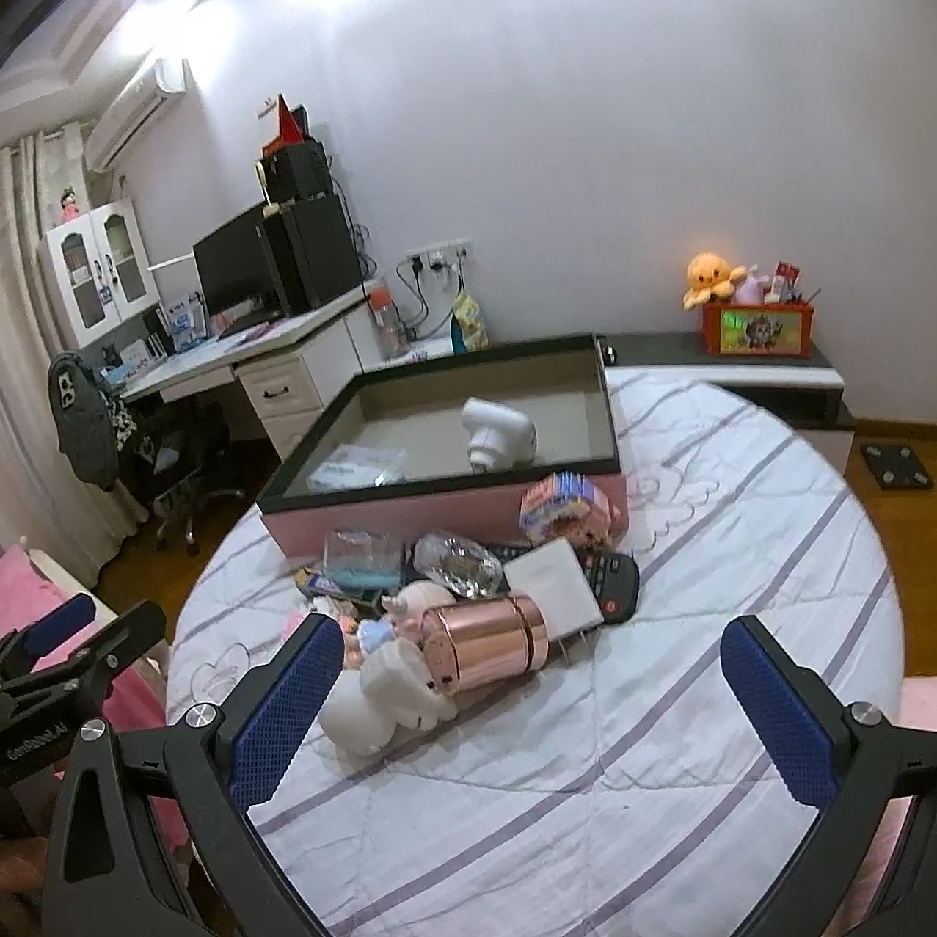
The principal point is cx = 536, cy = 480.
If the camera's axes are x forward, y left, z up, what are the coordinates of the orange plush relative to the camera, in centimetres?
(107.9, -50.4, 59.0)
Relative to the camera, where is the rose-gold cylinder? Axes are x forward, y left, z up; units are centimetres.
(19.8, 2.5, -6.9)
